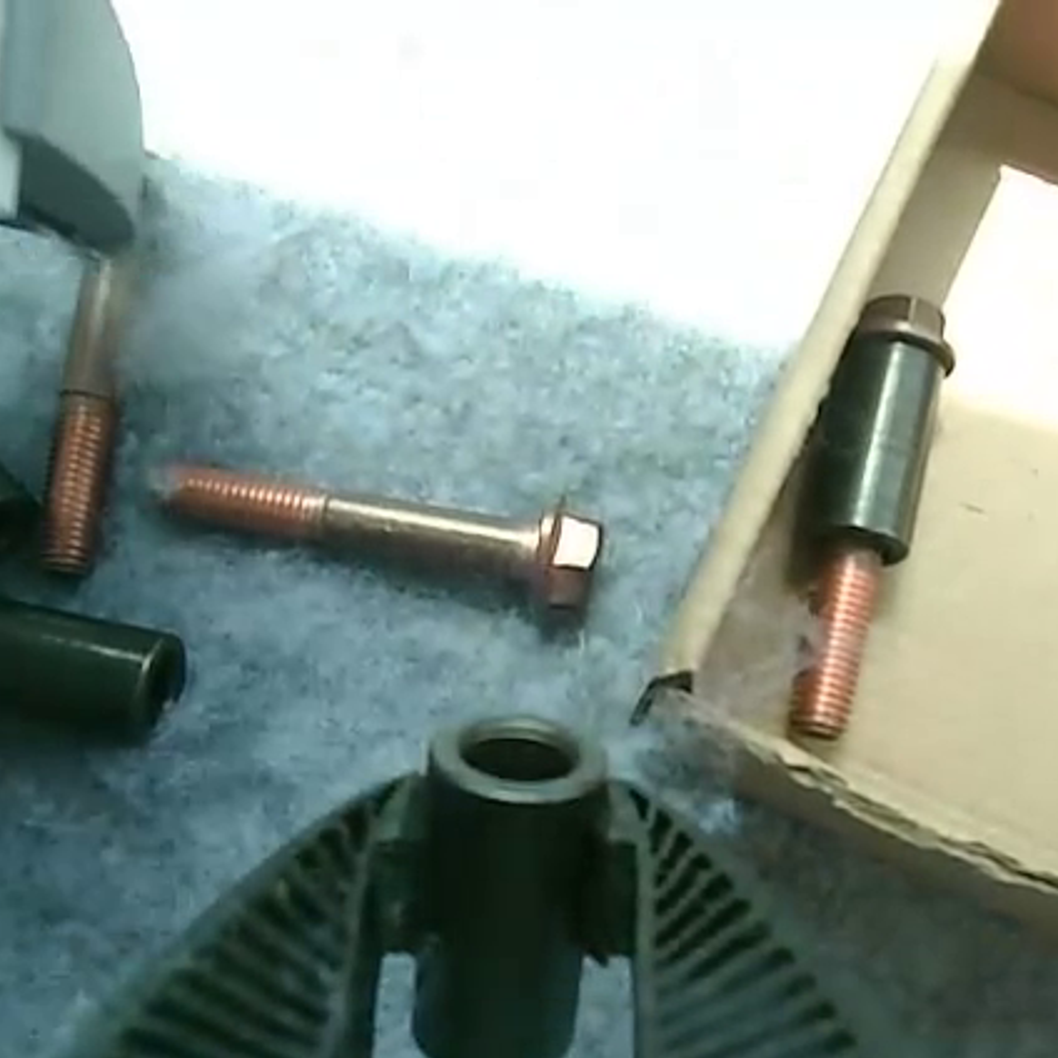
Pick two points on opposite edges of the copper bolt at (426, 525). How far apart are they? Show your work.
Real span ≈ 6.9 cm
Endpoints: (195, 466), (594, 568)
Span in pixels = sqrt((594 - 195)^2 + (568 - 466)^2) = 412 px
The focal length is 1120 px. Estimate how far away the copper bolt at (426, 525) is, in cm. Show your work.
Depth = focal length * real span / span in pixels = 1120 * 6.9 / 412 = 18.8 cm
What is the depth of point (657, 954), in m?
0.098
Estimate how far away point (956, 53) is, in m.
0.161
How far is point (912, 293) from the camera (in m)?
0.209
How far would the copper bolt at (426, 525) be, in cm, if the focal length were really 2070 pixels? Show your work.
Depth = focal length * real span / span in pixels = 2070 * 6.9 / 412 = 34.7 cm
